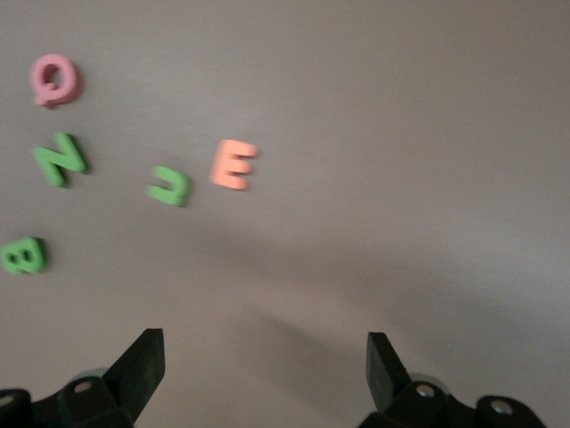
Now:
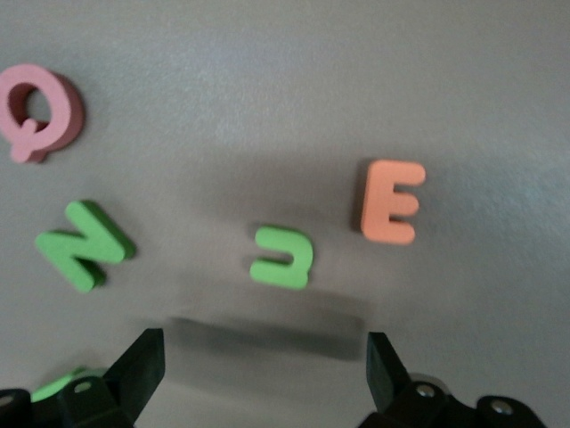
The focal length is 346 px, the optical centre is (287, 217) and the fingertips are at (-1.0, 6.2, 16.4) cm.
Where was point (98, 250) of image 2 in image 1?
[68, 162]
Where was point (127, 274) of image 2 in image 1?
[82, 181]
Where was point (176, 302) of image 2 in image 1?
[106, 201]
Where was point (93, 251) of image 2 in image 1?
[65, 163]
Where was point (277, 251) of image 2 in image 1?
[165, 181]
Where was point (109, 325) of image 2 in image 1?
[63, 210]
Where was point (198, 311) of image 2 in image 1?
[117, 209]
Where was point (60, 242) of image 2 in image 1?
[46, 153]
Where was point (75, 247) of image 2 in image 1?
[55, 158]
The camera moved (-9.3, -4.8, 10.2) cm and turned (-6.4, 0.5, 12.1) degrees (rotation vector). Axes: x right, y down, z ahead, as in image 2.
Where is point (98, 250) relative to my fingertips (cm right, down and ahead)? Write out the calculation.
Same point in image 1: (68, 162)
Lens distortion: small
Without the rotation = (68, 162) rotated by (6.4, -0.5, -12.1) degrees = (49, 170)
Shift in y = 170 - 250 = -80 px
Pixels from centre = 170 - 217 = -47 px
Depth = (focal length × move down - pixels from centre × move ahead) / shift = (346 × (-4.8) - (-47) × 10.2) / (-80) = (-1660.8 - (-479.4)) / (-80) = -1181.4 / (-80) = 14.8 cm
Right of the camera = (x - centre x) × depth / focal length = (98 - 287) × 14.8 / 346 = -8.1 cm
Down from the camera = (y - centre y) × depth / focal length = (250 - 217) × 14.8 / 346 = 1.4 cm
Offset = (right, down, depth) - fingertips = (-8.1, 1.4, 14.8) - (-1.0, 6.2, 16.4) = (-7.1, -4.8, -1.6) cm
Would closing now pinch that exact spot? no
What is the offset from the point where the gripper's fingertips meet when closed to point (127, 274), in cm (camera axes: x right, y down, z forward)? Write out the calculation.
Same point in image 1: (82, 181)
Lens distortion: small
Without the rotation = (82, 181) rotated by (6.4, -0.5, -12.1) degrees = (68, 187)
Shift in y = 187 - 274 = -87 px
Pixels from centre = 187 - 217 = -30 px
Depth = (focal length × move down - pixels from centre × move ahead) / shift = (346 × (-4.8) - (-30) × 10.2) / (-87) = (-1660.8 - (-306)) / (-87) = -1354.8 / (-87) = 15.6 cm
Right of the camera = (x - centre x) × depth / focal length = (127 - 287) × 15.6 / 346 = -7.2 cm
Down from the camera = (y - centre y) × depth / focal length = (274 - 217) × 15.6 / 346 = 2.6 cm
Offset = (right, down, depth) - fingertips = (-7.2, 2.6, 15.6) - (-1.0, 6.2, 16.4) = (-6.2, -3.6, -0.8) cm
Would closing now pinch that exact spot? no
